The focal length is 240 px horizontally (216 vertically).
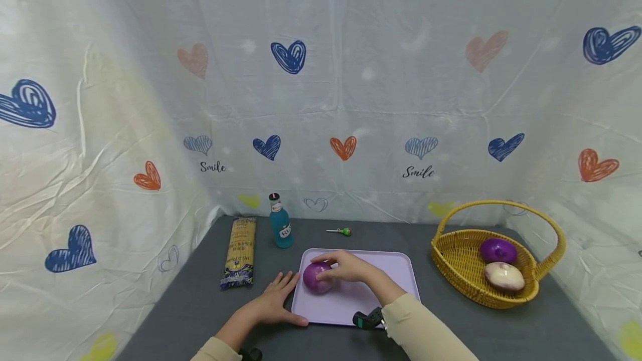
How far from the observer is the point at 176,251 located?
665 mm

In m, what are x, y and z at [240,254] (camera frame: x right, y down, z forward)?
(-0.239, 0.236, 0.677)

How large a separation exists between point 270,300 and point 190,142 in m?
0.519

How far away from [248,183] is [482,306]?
725mm

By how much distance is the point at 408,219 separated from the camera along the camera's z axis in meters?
0.786

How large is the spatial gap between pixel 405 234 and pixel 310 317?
1.281 feet

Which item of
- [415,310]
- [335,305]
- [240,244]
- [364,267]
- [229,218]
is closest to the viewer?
[415,310]

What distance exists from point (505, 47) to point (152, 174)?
835 mm

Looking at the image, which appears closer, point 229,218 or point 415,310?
point 415,310

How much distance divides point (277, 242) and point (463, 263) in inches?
20.48

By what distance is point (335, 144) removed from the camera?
63.5 centimetres

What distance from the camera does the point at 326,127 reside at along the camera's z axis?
613 mm

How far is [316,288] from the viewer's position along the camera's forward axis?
1.914ft

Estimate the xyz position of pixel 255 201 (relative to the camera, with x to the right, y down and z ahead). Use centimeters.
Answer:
(-23.5, 8.0, 81.4)

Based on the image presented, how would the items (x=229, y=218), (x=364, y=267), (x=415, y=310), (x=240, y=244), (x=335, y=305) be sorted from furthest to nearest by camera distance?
(x=229, y=218) > (x=240, y=244) > (x=335, y=305) > (x=364, y=267) > (x=415, y=310)

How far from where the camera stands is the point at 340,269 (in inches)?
21.04

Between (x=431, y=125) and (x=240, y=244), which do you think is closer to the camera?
(x=431, y=125)

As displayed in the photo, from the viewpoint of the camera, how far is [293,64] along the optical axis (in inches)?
20.57

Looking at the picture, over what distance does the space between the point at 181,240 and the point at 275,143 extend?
0.411m

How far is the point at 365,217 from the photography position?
2.660 feet

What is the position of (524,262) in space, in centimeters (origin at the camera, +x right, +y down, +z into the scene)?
(49.7, 22.7, 59.0)

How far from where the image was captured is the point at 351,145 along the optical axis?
2.101 ft

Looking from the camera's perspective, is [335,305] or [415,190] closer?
[335,305]
